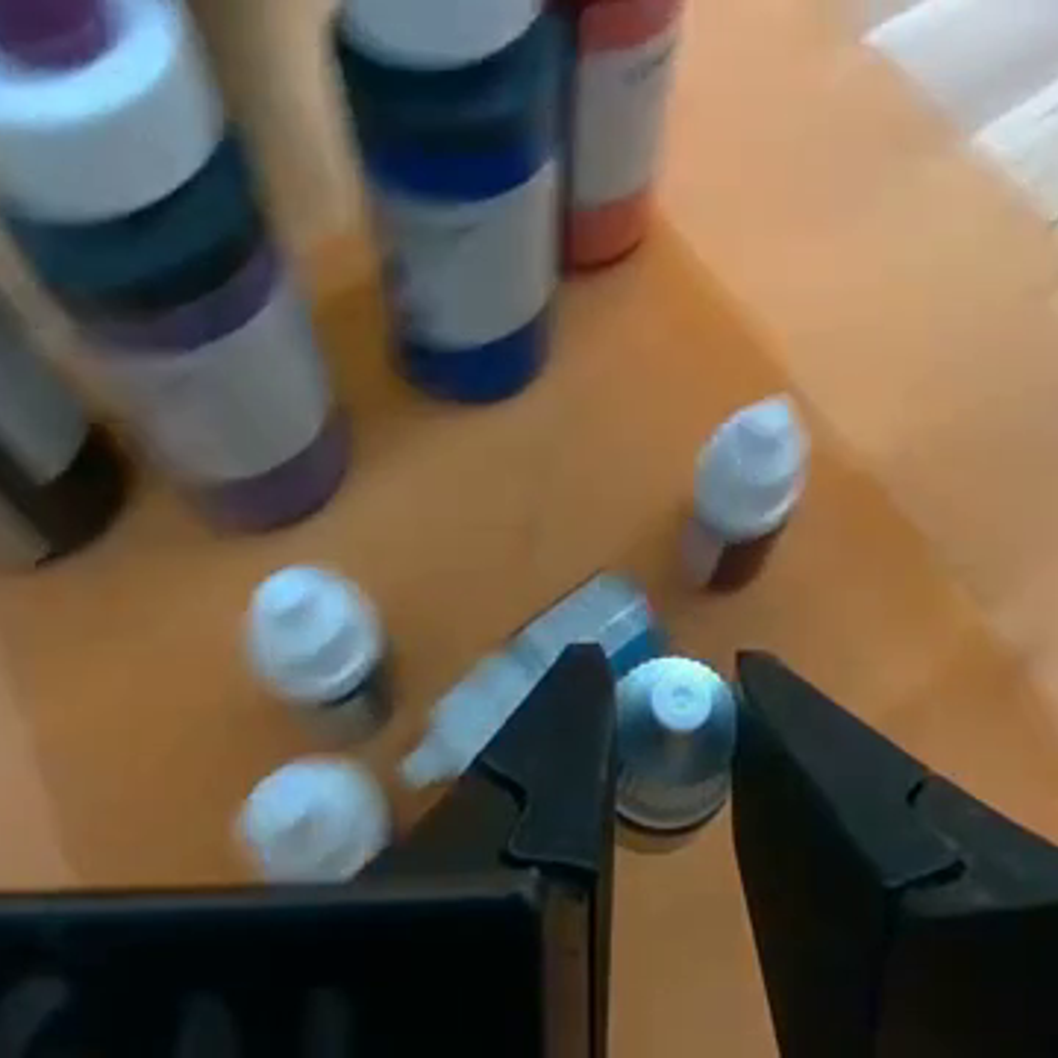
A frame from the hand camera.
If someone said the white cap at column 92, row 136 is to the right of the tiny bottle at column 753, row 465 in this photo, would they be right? No.
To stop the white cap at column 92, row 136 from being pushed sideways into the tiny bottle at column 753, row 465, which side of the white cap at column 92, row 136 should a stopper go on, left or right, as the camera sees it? Right.
